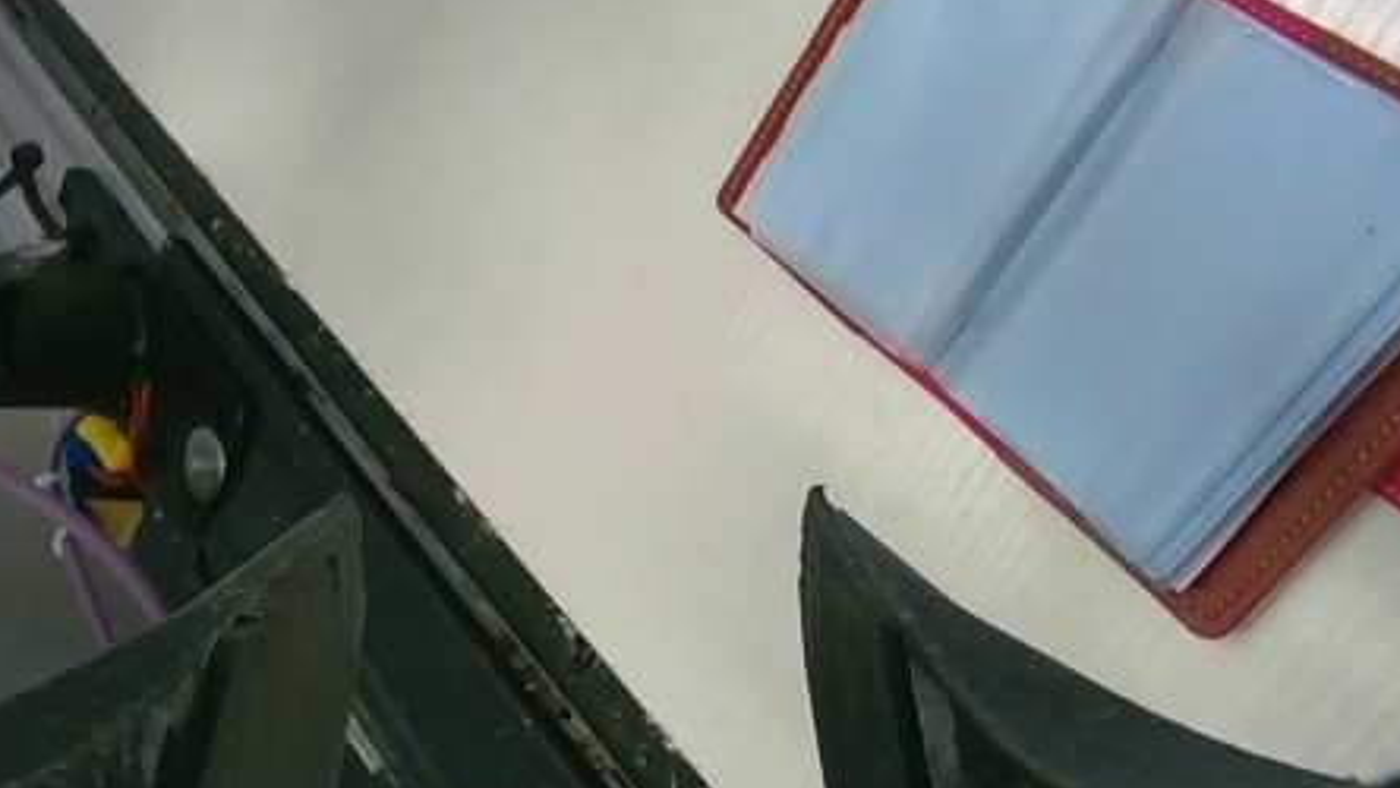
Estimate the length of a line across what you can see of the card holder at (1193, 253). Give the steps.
Actual size ≈ 10.0 cm
Edges: (946, 400), (1288, 16)
Size in pixels = sqrt((1288 - 946)^2 + (400 - 16)^2) = 514 px
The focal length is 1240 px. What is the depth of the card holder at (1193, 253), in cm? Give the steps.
Distance from the camera = focal length * actual size / size in pixels = 1240 * 10.0 / 514 = 24.1 cm
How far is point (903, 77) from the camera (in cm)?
27.9
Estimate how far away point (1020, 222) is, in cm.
26.1
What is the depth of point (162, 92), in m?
0.53
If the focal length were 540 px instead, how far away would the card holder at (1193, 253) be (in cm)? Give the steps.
Distance from the camera = focal length * actual size / size in pixels = 540 * 10.0 / 514 = 10.5 cm
